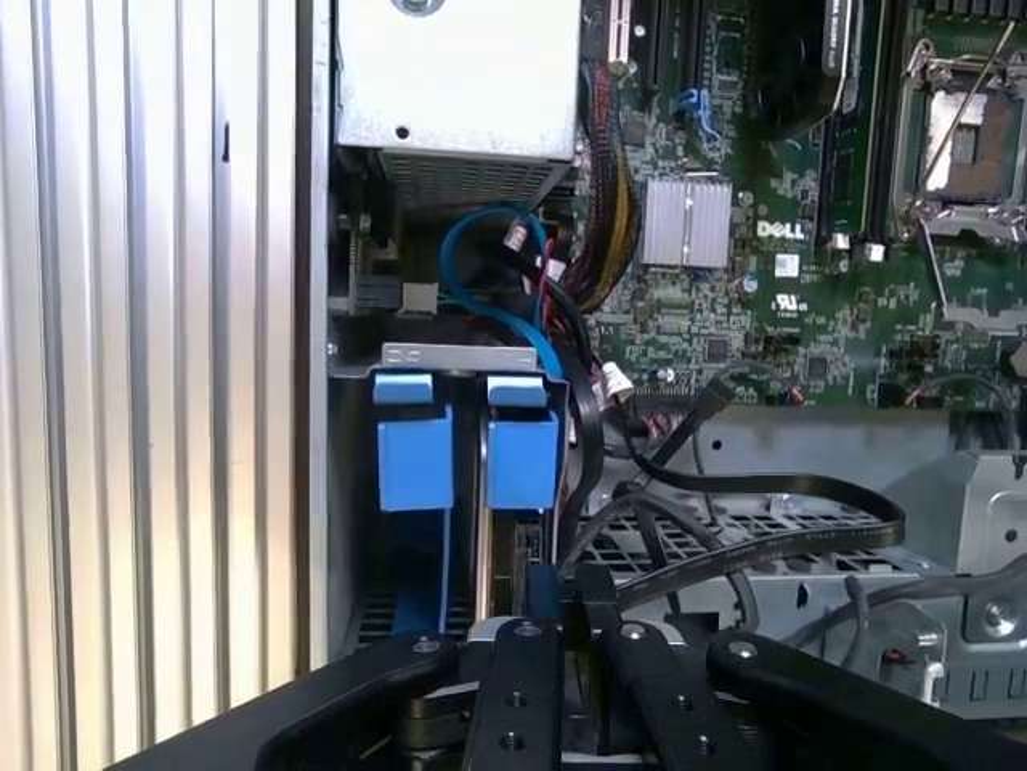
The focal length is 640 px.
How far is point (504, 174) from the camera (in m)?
0.183
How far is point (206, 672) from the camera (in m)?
0.334
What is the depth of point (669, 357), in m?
0.327
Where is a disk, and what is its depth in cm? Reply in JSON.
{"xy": [523, 448], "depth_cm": 18.4}
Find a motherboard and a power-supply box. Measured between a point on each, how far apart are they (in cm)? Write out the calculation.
Motherboard: pixel (769, 211), depth ≈ 32.4 cm
Power-supply box: pixel (459, 73), depth ≈ 16.2 cm
Gap across the image ≈ 14.5 cm
Depth gap = 32.4 − 16.2 = 16.2 cm
Straight-line distance = √(gap across the image² + depth gap²) = √(14.5² + 16.2²) = 21.7 cm
